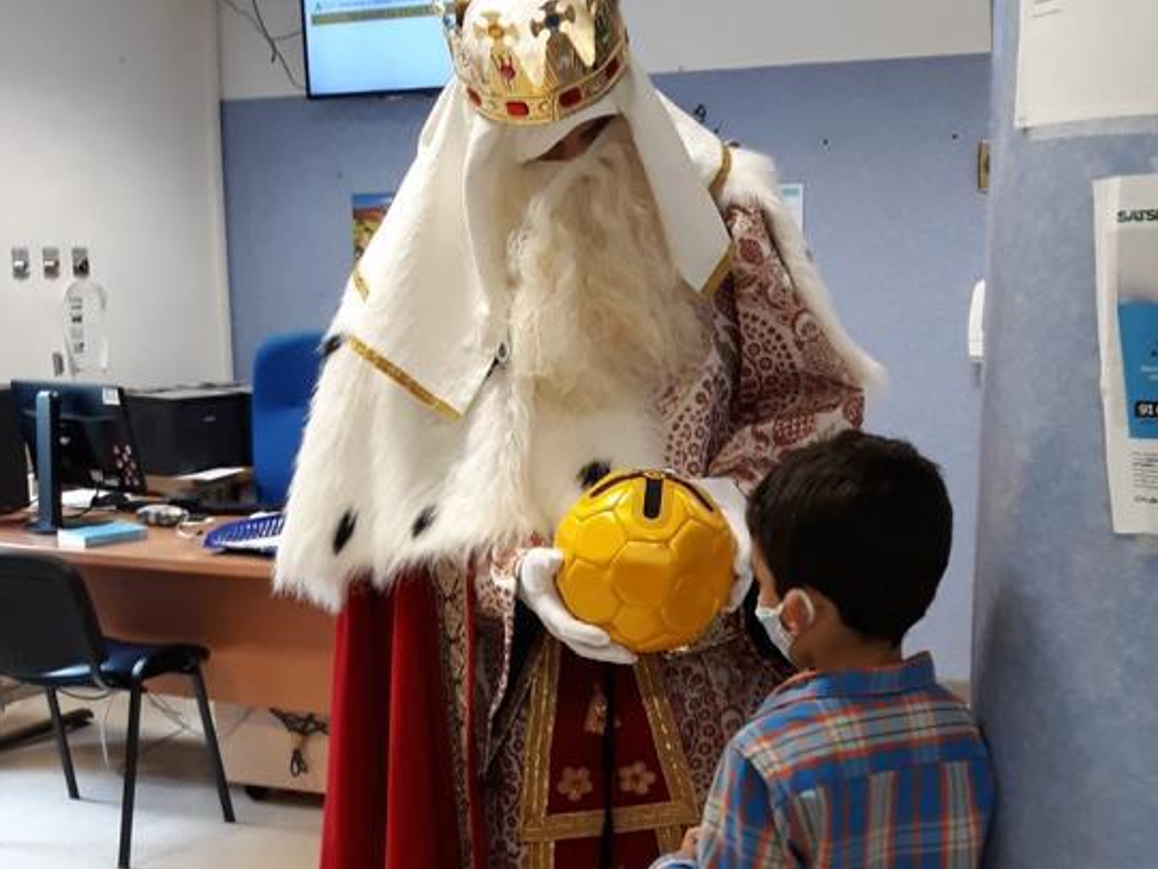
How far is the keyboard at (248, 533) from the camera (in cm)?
430.1
